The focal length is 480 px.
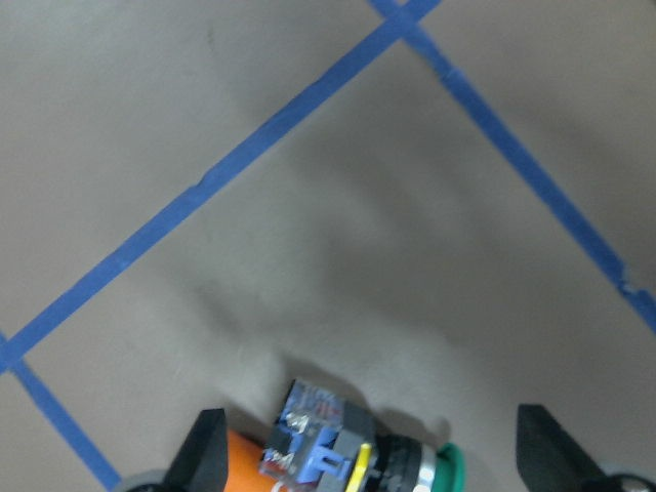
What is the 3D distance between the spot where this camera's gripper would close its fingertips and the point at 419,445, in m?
0.05

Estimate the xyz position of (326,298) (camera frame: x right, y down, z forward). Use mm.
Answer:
(-2, 23, 217)

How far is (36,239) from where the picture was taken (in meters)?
0.22

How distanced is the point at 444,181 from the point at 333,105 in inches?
2.41

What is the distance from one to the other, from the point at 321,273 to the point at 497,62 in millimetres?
124

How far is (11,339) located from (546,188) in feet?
0.84

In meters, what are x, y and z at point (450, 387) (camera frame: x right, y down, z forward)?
(0.054, 0.064, 0.216)

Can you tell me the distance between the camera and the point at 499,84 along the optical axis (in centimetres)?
21.3

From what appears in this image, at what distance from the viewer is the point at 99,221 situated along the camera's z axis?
221 mm

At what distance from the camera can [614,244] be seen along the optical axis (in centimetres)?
21.2

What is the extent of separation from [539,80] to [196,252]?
17.4 cm

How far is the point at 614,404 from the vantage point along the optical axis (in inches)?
8.40

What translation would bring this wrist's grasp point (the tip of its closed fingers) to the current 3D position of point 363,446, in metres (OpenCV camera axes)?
(0.000, 0.020, 0.024)

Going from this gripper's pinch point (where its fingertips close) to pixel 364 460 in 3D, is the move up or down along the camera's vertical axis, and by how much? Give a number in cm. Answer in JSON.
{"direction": "down", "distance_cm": 2.4}

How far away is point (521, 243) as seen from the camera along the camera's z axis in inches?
8.41

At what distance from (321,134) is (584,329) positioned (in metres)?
0.15

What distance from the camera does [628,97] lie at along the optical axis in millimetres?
211

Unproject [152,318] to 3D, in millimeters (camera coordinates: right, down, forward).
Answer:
(-83, 33, 221)

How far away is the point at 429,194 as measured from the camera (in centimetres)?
21.5

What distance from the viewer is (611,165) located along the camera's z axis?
8.32 inches

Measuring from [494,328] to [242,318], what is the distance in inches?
4.52

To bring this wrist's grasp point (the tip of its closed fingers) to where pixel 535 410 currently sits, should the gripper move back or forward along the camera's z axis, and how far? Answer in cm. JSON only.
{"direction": "back", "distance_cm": 2.3}
